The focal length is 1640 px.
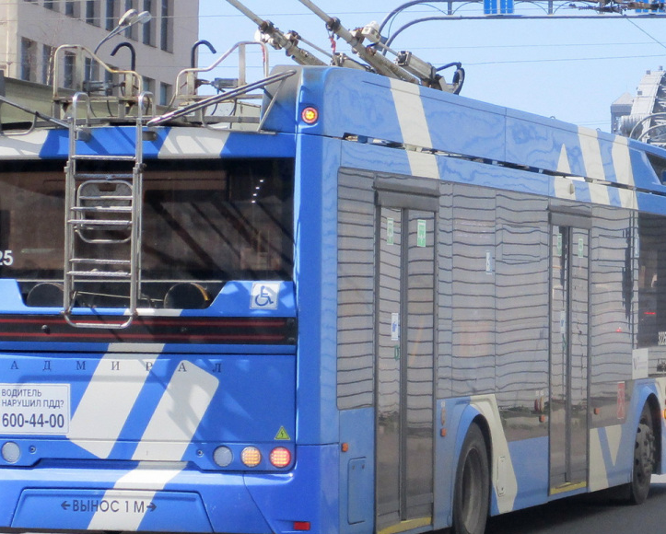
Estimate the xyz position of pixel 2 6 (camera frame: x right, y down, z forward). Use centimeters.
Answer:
(-892, -702, 4430)

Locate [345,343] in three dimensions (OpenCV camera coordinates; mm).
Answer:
(70, 417, 8897)

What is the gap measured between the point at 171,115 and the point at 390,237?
152 centimetres

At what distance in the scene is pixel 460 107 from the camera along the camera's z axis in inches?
411

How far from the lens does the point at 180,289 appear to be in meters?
8.85

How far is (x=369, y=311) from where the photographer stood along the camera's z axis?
916 centimetres

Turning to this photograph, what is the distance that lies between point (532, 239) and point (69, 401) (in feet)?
13.0

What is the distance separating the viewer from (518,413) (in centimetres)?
1129

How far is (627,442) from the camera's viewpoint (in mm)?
13742

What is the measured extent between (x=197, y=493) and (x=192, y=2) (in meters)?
46.2

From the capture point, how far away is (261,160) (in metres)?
8.78

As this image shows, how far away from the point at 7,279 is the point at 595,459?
5.57m

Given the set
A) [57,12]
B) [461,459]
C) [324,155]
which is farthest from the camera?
[57,12]

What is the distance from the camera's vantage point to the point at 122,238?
29.1ft

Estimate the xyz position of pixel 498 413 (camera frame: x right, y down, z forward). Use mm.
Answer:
(1109, 982, 10967)

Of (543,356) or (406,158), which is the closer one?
(406,158)

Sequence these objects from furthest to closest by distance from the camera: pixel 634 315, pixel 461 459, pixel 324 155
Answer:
1. pixel 634 315
2. pixel 461 459
3. pixel 324 155

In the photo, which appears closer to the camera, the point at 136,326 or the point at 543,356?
the point at 136,326

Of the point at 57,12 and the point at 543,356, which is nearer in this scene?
the point at 543,356

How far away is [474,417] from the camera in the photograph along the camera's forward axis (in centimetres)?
1056

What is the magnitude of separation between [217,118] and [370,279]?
1.25 m

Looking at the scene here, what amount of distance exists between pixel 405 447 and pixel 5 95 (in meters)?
3.09

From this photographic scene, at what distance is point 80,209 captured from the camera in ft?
28.4
